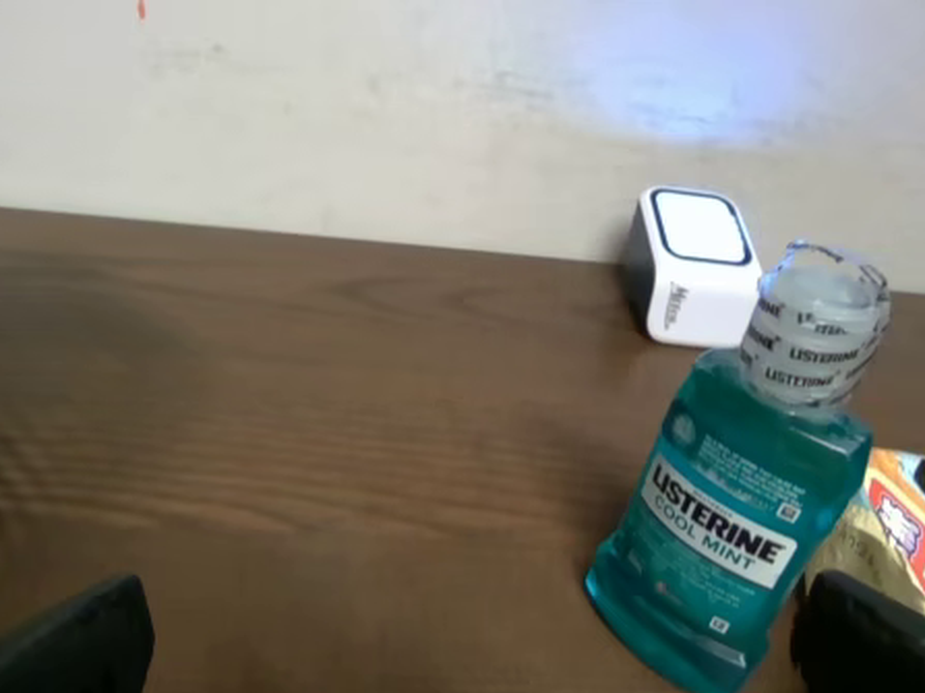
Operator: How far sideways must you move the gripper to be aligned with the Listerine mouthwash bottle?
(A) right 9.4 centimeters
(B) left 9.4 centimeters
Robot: (A)
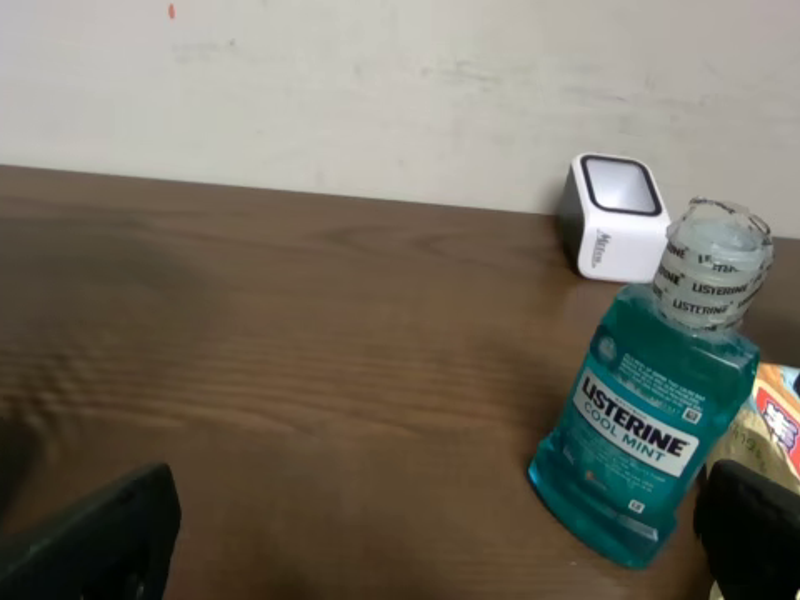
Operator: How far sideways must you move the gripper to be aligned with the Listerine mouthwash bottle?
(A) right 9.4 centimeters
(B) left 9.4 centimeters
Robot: (A)
